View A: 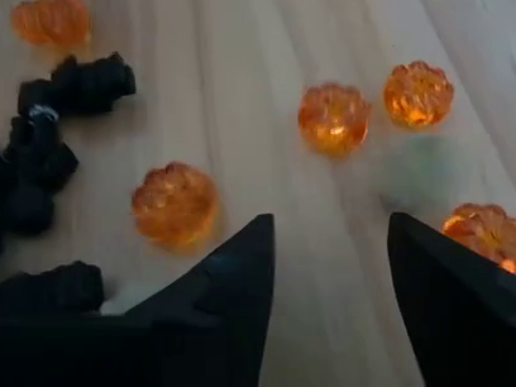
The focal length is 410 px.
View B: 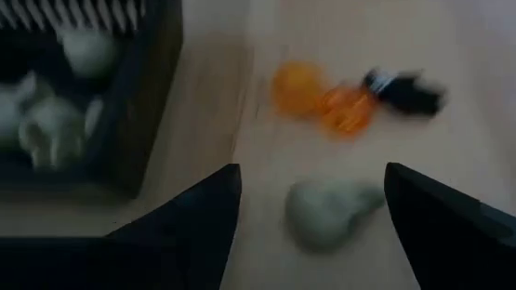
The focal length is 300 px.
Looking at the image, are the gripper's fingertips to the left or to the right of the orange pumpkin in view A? right
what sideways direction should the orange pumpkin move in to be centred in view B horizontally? left
